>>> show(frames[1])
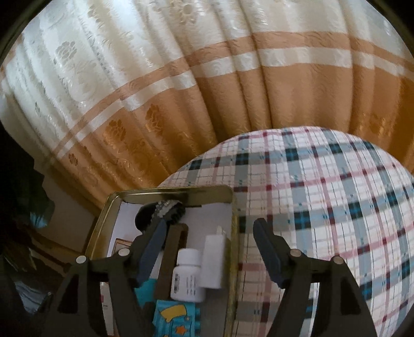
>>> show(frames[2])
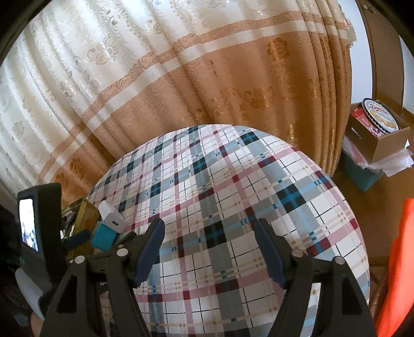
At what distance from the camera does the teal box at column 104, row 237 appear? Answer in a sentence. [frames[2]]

The range from the camera to the teal box at column 104, row 237 is 18.8cm.

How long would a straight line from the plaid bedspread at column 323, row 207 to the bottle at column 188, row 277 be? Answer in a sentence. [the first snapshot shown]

distance from the plaid bedspread at column 323, row 207 to the bottle at column 188, row 277 is roughly 17.7cm

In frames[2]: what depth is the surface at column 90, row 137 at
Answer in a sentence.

Relative to the camera, the surface at column 90, row 137 sits at a depth of 38.5cm.

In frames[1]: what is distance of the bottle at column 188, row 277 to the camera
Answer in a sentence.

The z-distance from the camera to the bottle at column 188, row 277 is 12.7cm.

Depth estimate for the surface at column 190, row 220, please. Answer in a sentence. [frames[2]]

Seen from the camera, the surface at column 190, row 220 lies at a depth of 17.6cm.

